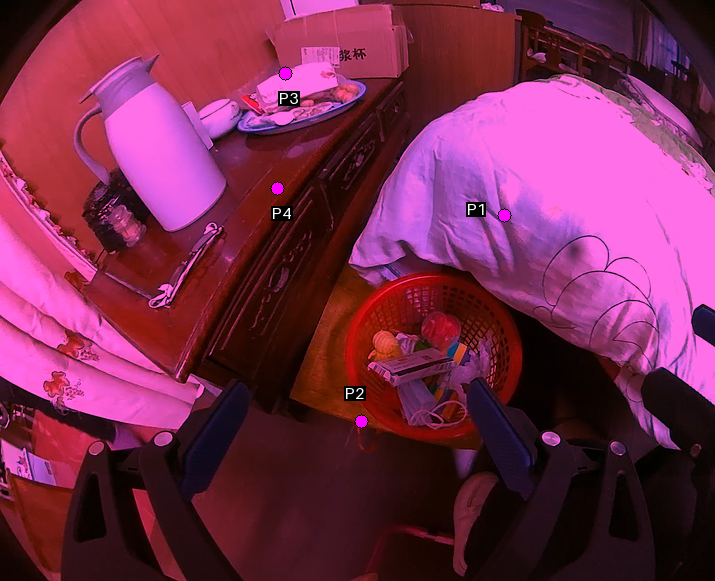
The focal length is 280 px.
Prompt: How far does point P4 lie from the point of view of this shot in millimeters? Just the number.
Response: 370

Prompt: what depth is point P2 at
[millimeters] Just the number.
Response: 449

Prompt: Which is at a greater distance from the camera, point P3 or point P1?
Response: point P3

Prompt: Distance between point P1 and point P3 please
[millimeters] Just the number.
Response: 570

